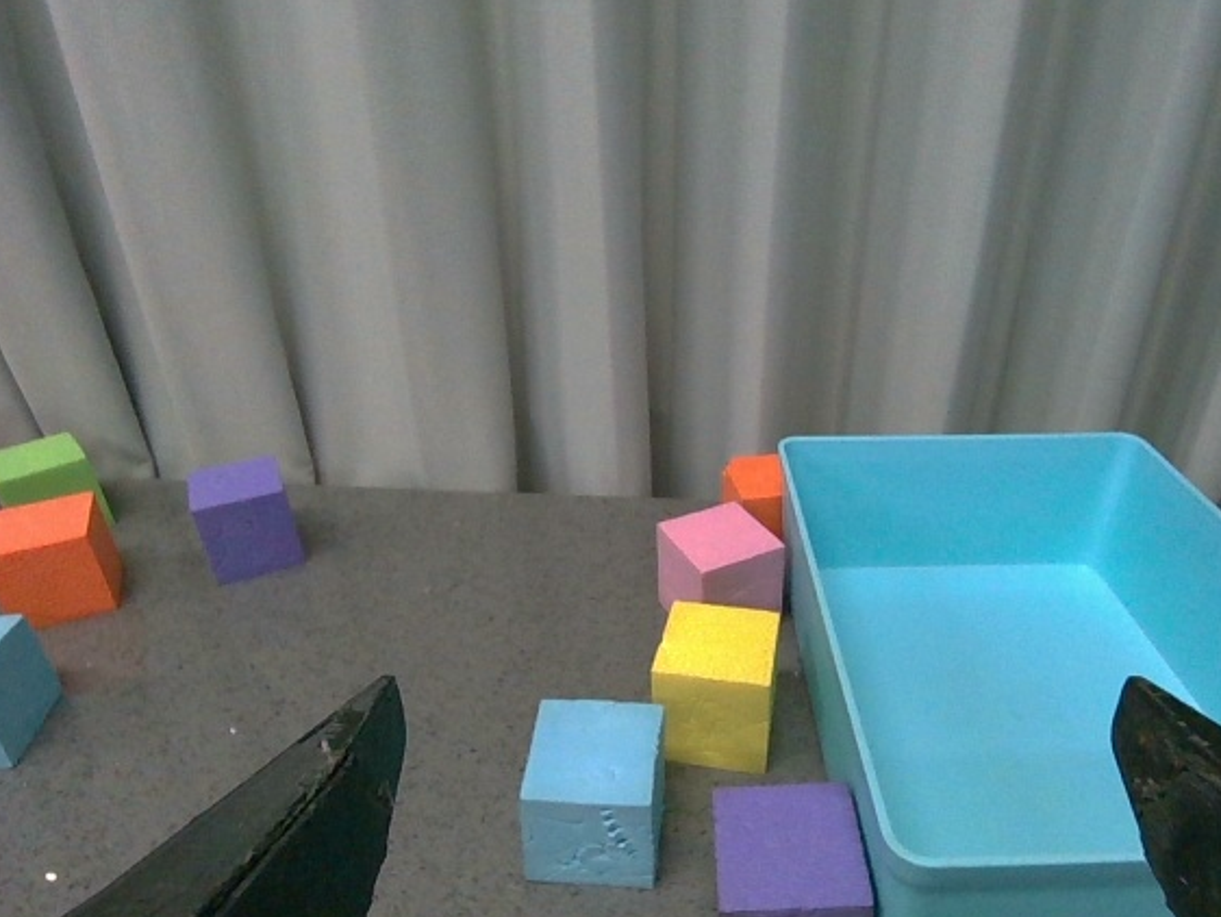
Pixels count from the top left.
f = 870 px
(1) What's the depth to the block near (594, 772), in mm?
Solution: about 384 millimetres
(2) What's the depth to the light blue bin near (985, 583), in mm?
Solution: about 602 millimetres
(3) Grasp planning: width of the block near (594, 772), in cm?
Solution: about 6.1 centimetres
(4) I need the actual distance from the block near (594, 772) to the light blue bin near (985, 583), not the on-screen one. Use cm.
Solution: about 34.1 centimetres
